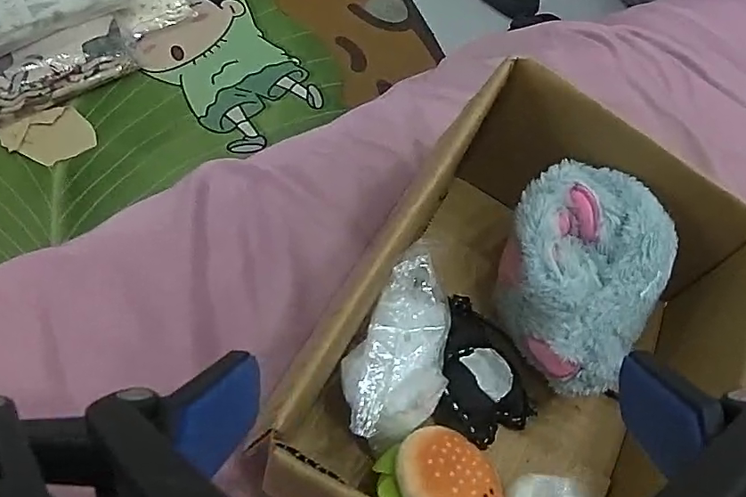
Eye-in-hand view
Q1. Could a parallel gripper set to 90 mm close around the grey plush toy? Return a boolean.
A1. True

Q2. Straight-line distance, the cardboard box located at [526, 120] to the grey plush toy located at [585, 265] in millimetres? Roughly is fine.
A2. 76

